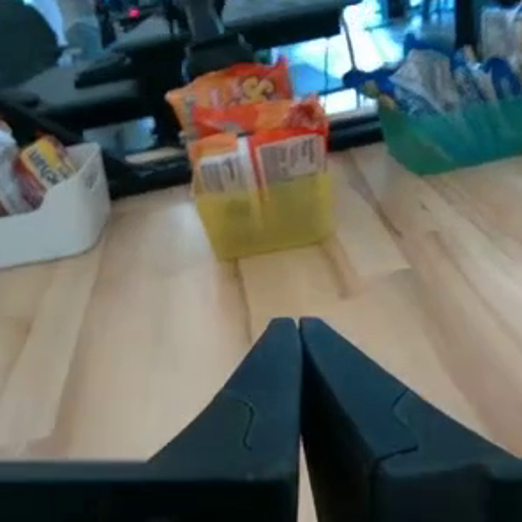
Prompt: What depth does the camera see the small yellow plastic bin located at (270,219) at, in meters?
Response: The small yellow plastic bin located at (270,219) sits about 0.501 meters away.

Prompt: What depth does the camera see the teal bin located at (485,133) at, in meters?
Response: The teal bin located at (485,133) sits about 0.590 meters away.

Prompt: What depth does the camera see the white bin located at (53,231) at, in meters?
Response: The white bin located at (53,231) sits about 0.580 meters away.

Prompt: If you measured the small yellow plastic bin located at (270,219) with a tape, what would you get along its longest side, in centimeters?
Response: About 11.3 centimeters.

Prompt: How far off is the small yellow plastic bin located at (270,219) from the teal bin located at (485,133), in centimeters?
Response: Roughly 26.0 centimeters in a straight line.

